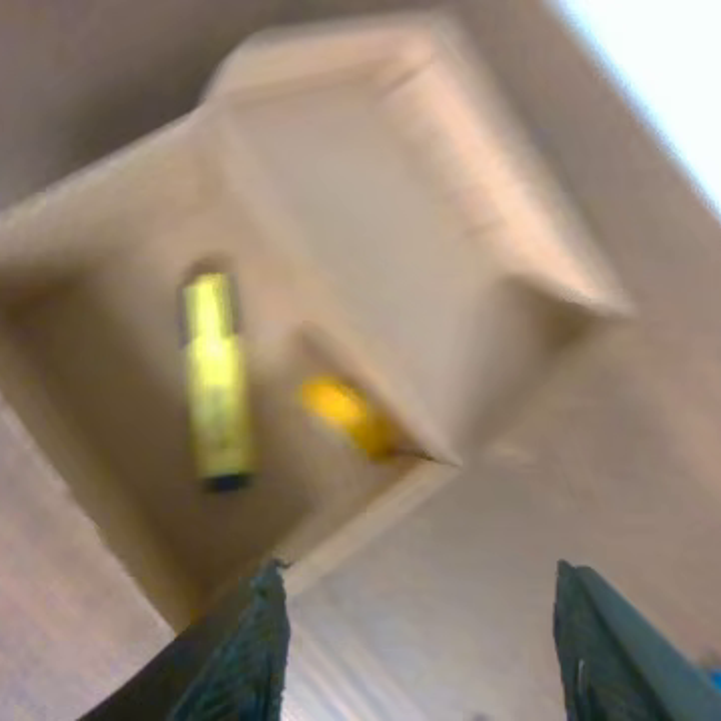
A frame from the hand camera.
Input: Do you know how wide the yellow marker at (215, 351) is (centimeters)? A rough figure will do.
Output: 3 cm
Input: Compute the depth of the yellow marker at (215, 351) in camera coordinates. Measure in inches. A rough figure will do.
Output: 14 in
